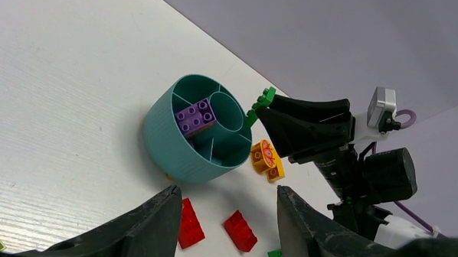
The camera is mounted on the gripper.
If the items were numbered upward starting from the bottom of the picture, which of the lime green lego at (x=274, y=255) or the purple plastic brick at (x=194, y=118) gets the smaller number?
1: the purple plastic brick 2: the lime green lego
2
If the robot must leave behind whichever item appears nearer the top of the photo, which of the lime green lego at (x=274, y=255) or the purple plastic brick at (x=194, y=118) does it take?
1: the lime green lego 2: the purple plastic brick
1
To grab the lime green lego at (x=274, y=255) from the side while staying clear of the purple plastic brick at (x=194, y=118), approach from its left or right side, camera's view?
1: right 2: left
1
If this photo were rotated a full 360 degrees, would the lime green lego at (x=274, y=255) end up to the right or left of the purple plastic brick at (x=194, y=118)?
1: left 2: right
2
